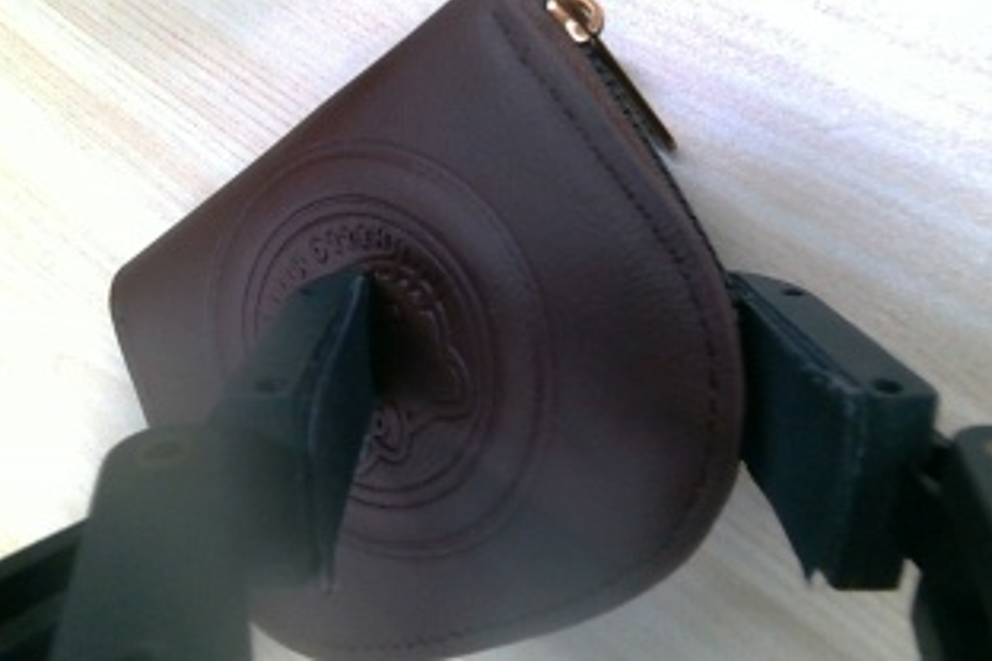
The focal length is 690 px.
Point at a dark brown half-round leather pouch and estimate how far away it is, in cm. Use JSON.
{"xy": [472, 179], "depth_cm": 9.7}
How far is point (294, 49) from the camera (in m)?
0.139
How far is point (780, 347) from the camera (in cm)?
7.6
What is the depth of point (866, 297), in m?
0.110
